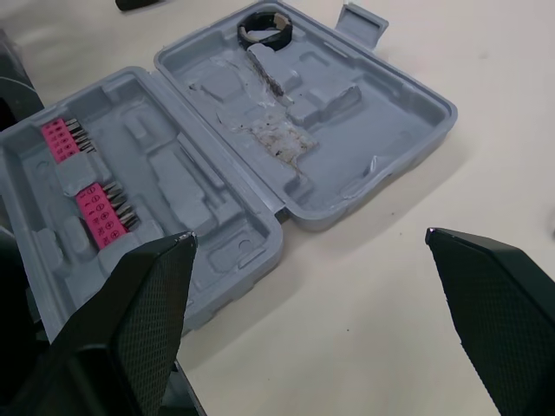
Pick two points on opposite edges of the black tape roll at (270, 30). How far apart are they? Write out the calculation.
Real size ≈ 4.6 cm
Edges: (237, 30), (291, 31)
Size in pixels = √((291 - 237)² + (31 - 30)²) = 54 px
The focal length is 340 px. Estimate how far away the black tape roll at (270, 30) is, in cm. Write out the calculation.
Depth = focal length · real size / size in pixels = 340 · 4.6 / 54 = 29.0 cm
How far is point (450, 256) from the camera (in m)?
0.089
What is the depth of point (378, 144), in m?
0.209
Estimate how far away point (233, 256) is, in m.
0.179
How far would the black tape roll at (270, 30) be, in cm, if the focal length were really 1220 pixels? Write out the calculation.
Depth = focal length · real size / size in pixels = 1220 · 4.6 / 54 = 103.9 cm
